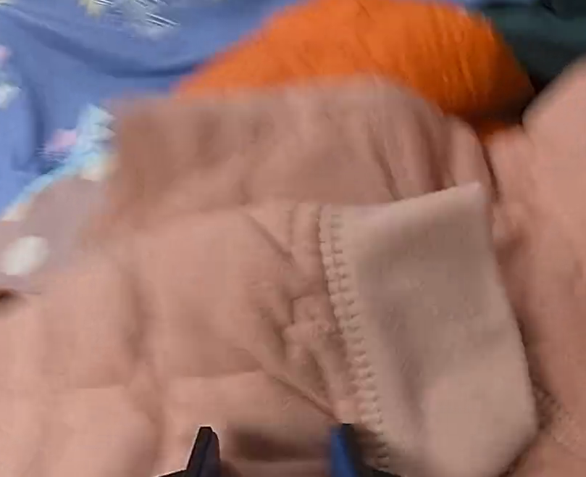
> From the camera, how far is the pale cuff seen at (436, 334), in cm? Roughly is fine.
11 cm.
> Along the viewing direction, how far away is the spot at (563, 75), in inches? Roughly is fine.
8 in.
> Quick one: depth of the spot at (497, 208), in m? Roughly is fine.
0.14 m.
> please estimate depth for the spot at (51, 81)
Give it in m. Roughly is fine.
0.85 m.
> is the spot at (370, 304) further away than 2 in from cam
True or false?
True.
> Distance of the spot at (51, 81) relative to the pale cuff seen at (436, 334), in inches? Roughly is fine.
40 in.
